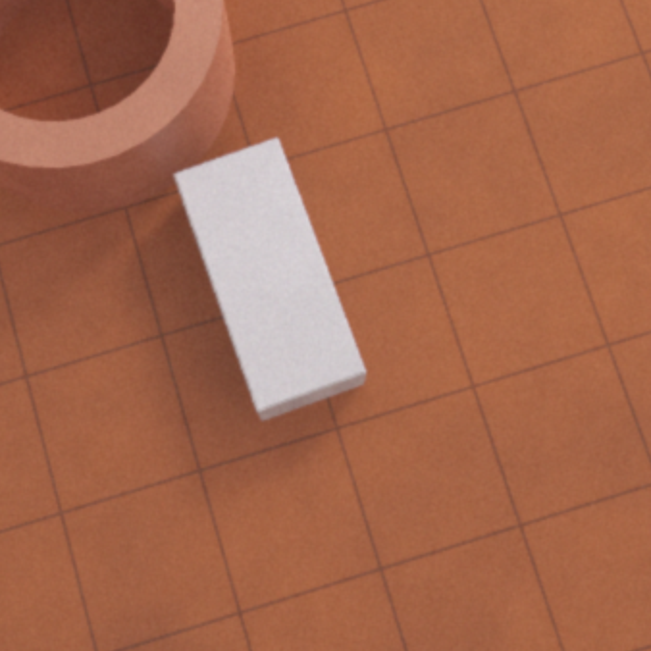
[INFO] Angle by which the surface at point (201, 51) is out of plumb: 89 deg
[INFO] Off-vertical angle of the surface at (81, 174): 1 deg
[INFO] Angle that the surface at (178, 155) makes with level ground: 90 deg
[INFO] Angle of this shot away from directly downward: 11 deg
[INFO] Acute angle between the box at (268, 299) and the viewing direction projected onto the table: 19 deg
